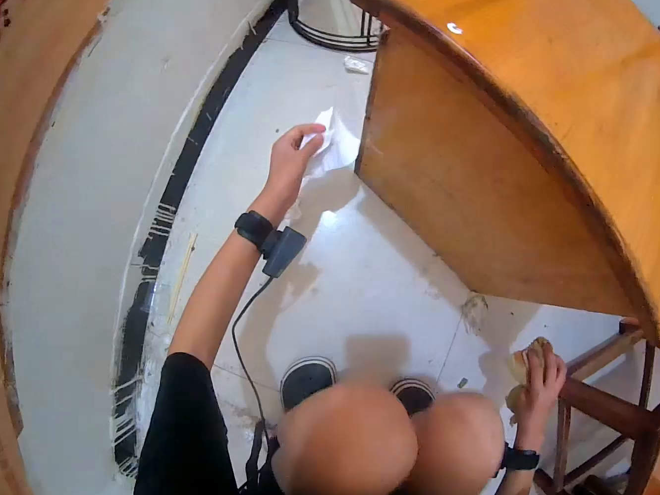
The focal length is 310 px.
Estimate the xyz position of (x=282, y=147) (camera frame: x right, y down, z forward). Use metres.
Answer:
(-0.070, -0.142, 0.415)

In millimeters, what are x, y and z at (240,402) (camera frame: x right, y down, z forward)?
(-215, 356, 620)

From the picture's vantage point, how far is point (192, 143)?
2.000ft

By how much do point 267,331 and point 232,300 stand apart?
0.274 metres

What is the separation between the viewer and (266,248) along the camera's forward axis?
1.302 feet

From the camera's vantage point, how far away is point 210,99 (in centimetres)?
59.6

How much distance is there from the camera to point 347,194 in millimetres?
640

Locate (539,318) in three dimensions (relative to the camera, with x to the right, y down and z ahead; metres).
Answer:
(0.508, 0.179, 0.604)

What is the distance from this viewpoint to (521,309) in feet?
1.969

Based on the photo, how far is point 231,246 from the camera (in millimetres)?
368

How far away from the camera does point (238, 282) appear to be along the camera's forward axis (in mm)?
371

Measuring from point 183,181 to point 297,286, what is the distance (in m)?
0.361

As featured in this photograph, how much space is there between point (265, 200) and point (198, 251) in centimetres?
32.7

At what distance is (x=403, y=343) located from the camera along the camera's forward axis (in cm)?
62.0

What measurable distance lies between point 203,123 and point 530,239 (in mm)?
672

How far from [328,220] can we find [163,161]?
37.0 cm

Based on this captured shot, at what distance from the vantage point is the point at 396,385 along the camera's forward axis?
1.932ft
